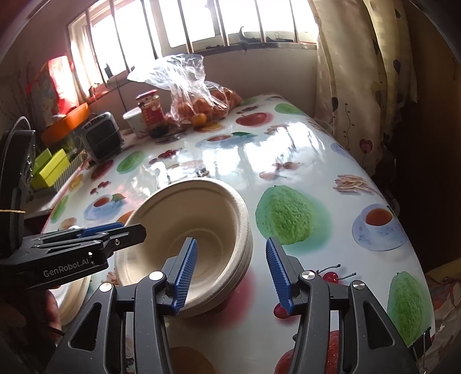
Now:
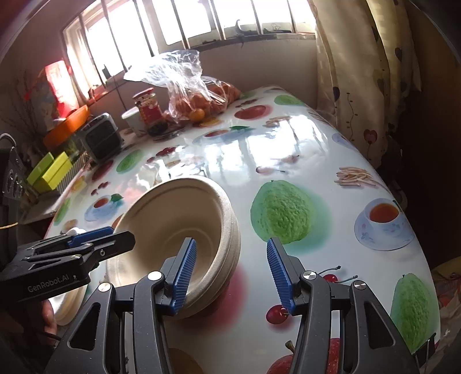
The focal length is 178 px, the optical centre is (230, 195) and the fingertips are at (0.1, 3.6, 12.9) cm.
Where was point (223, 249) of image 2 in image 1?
[241, 247]
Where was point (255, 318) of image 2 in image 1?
[263, 314]
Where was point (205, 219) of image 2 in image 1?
[216, 220]
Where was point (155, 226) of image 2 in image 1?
[163, 226]
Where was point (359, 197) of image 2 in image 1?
[356, 203]
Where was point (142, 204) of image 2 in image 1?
[153, 202]
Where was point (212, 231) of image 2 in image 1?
[223, 231]
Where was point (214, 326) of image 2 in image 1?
[223, 324]
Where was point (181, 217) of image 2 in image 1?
[189, 218]
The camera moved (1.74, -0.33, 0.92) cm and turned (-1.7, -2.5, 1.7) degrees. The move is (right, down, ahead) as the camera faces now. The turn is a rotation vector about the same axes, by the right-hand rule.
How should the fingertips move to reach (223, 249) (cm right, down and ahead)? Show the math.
In image 1: (241, 247)
Lens distortion: small
Without the rotation = (241, 247) rotated by (1.7, 2.5, -1.7) degrees = (250, 241)
Disparity in x = 250 - 223 = 27 px
Pixels from centre = 250 - 230 = 20 px
Depth = (focal length · move right - pixels from centre · move ahead) / disparity = (178 · 1.74 - 20 · 0.92) / 27 = (309.72 - 18.4) / 27 = 291.32 / 27 = 10.8 cm
Right of the camera = (x - centre x) · depth / focal length = (223 - 230) · 10.8 / 178 = -0.4 cm
Down from the camera = (y - centre y) · depth / focal length = (249 - 195) · 10.8 / 178 = 3.3 cm
Offset = (right, down, depth) - fingertips = (-0.4, 3.3, 10.8) - (0.1, 3.6, 12.9) = (-0.5, -0.3, -2.1) cm
Between the fingers? yes
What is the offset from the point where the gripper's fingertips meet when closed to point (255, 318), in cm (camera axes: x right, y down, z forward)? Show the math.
In image 1: (263, 314)
Lens distortion: too large to triangulate
Estimated depth ≈ 12.4 cm
Right of the camera ≈ 2.2 cm
Down from the camera ≈ 10.5 cm
Offset = (right, down, depth) - fingertips = (2.2, 10.5, 12.4) - (0.1, 3.6, 12.9) = (2.1, 6.9, -0.5) cm
Between the fingers? no
